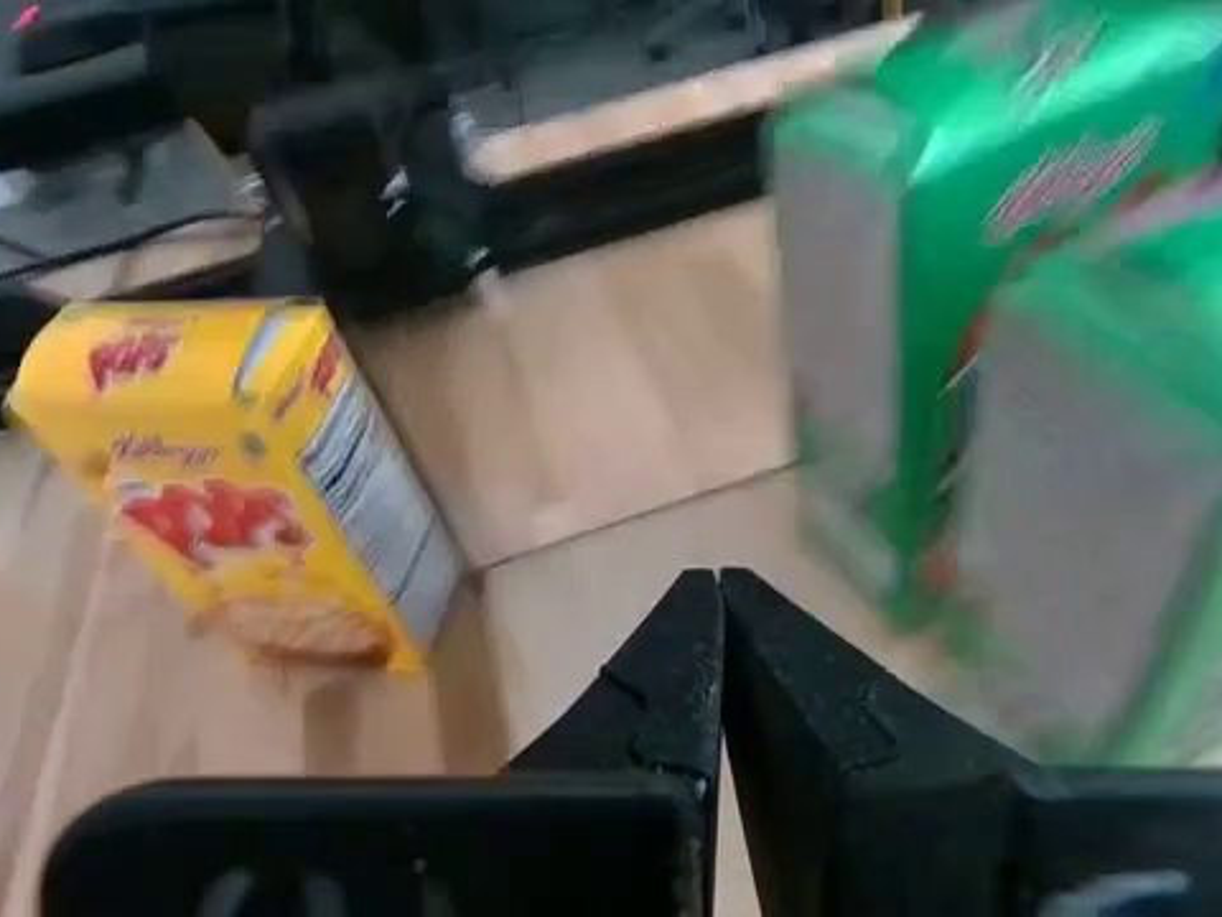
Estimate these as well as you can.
1. Viewed in portrait after a clockwise quarter-turn, does the yellow box at pixel <199, 406> lie toward the bottom or top?
[A] top
[B] bottom
A
2. To put the yellow box at pixel <199, 406> at the image centre by turning the camera, should the camera turn left or right?
[A] left
[B] right
A
